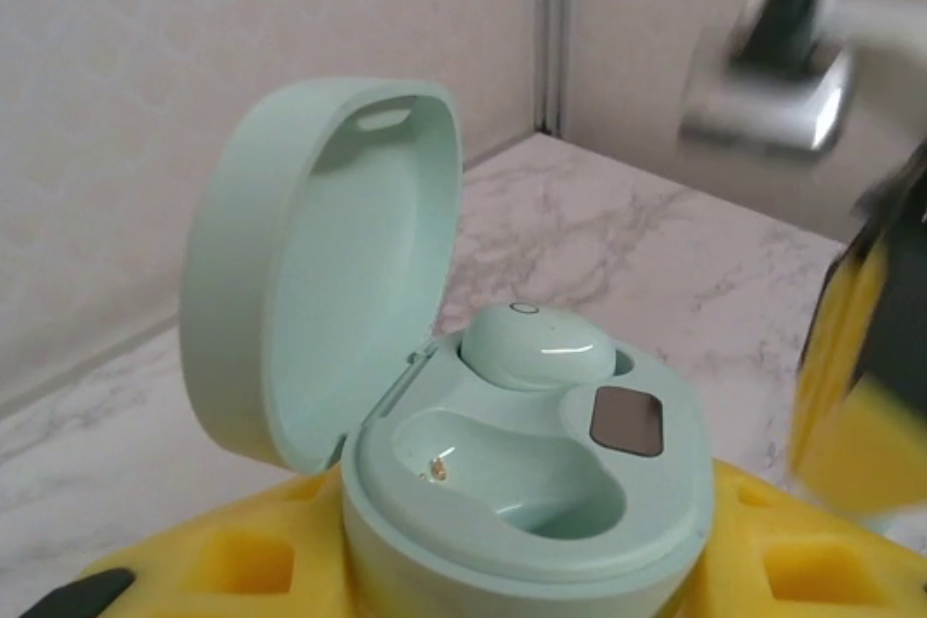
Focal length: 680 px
What is the real-world size of the mint green earbud at its longest? Report lengths in m. Looks like 0.022 m.
Which is more close to camera, the mint charging case or the mint green earbud? The mint charging case sits closer.
